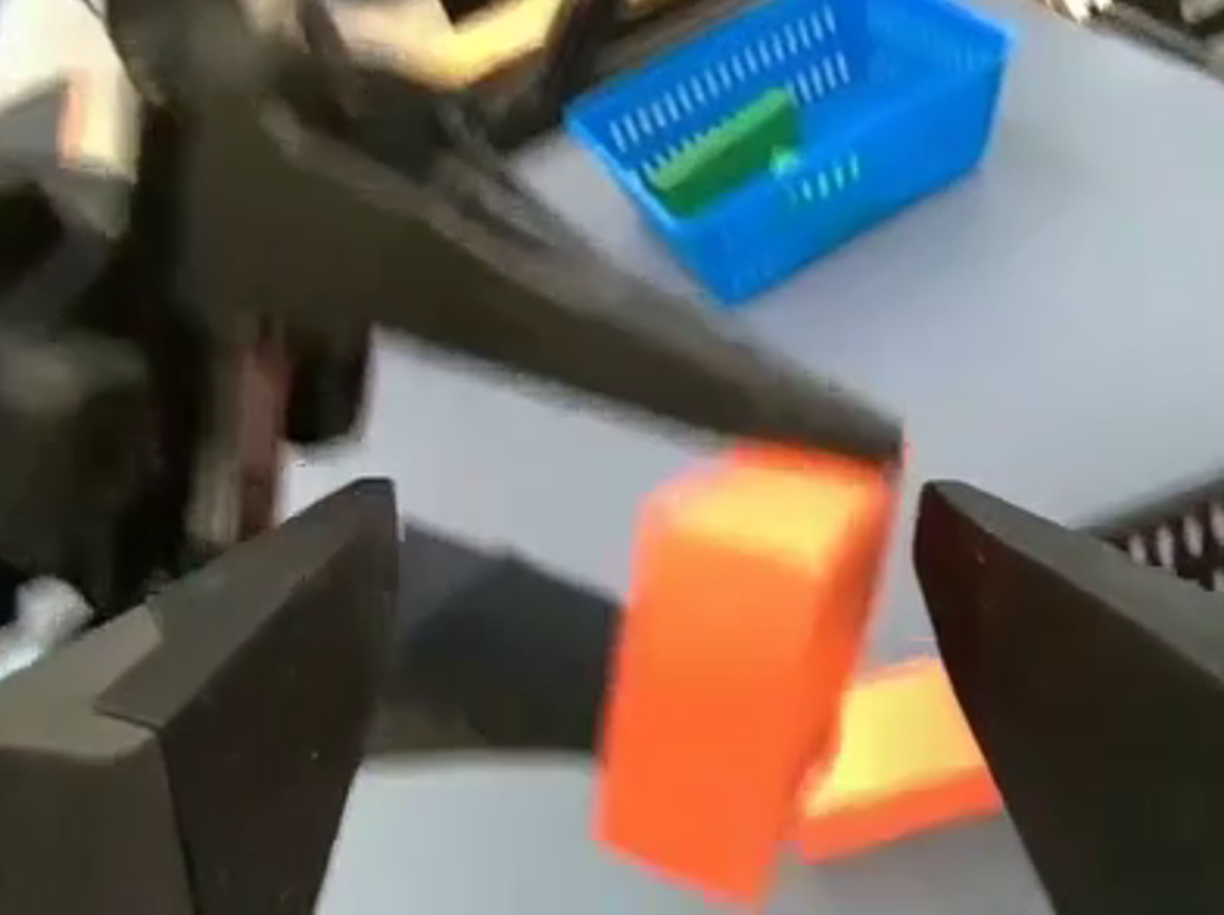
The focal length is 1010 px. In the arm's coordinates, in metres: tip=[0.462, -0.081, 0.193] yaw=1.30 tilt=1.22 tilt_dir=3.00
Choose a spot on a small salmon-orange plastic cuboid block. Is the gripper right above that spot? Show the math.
Small salmon-orange plastic cuboid block: at (739, 658)
Going straight down, the gripper lands: below the image
Error right in the image ≈ 0.008 m
Error up in the image ≈ -0.020 m (measured in the arm's xy plane; from this camera angle, the point appears above the landing spot)
Image right, in the arm's axes = (cos(yaw), sin(yaw)) = (cos(1.30), sin(1.30)) = (0.267, 0.964)
Image up, in the arm's axes = (-sin(yaw), cos(yaw)) = (-0.964, 0.267)
Move = error right × image right + error up × image up = 0.008 × (0.267, 0.964) + (-0.020) × (-0.964, 0.267) = (0.021, 0.002) m
Goal = tip + move = (0.462, -0.081) + (0.021, 0.002) = (0.483, -0.079) m
Length of the move = √(0.021² + 0.002²) = 0.021 m
Lined up (within 0.02 m)? 0.021 ≥ 0.02, so no
